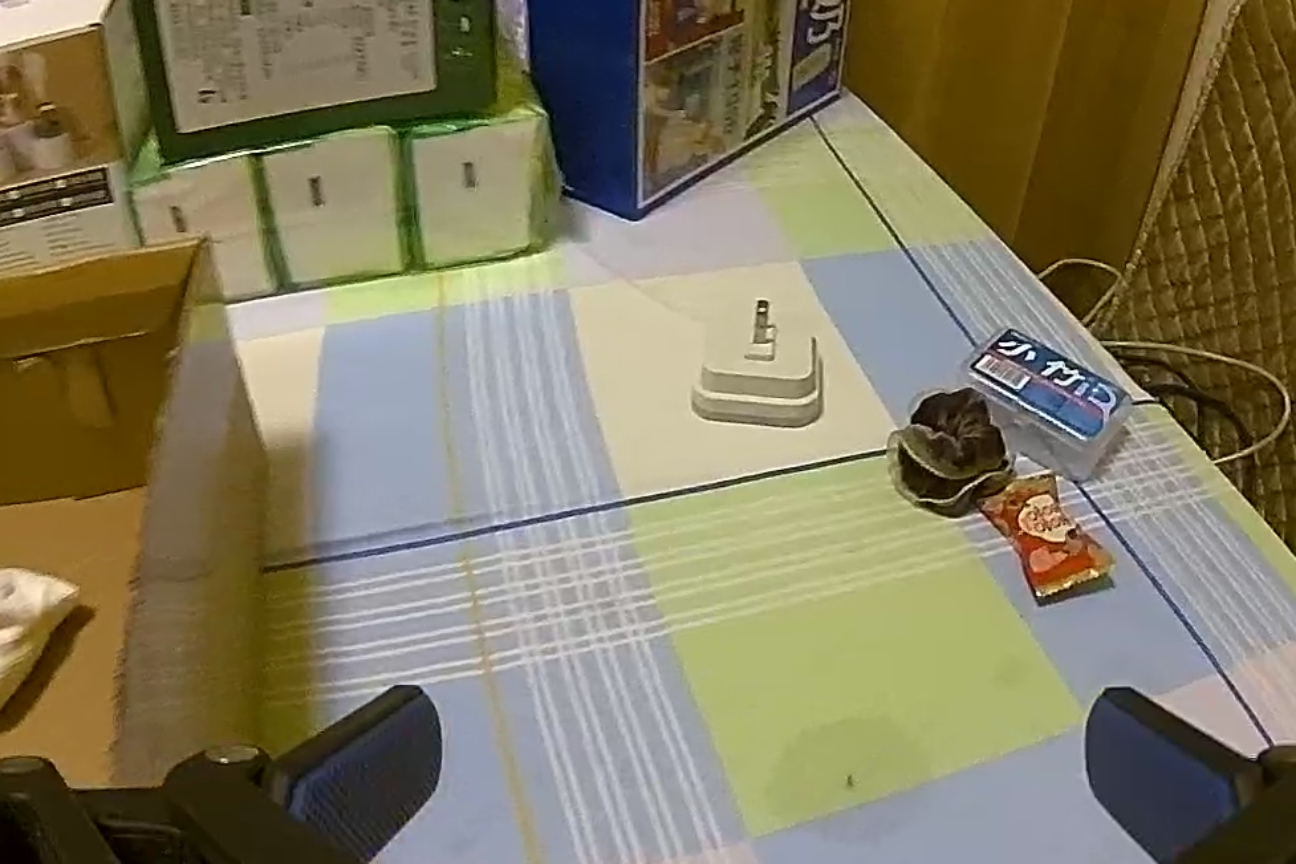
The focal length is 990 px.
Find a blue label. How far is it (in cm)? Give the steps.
Position in the image: (1016, 370)
Endpoints: (982, 347), (1111, 421)
Apparent span = √((1111 - 982)² + (421 - 347)²) = 149 px
Physical span ≈ 7.9 cm
Distance from the camera = focal length · physical span / apparent span = 990 · 7.9 / 149 = 52.5 cm
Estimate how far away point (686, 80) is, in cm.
61.3
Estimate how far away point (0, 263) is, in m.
0.48
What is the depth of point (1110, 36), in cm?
94.3
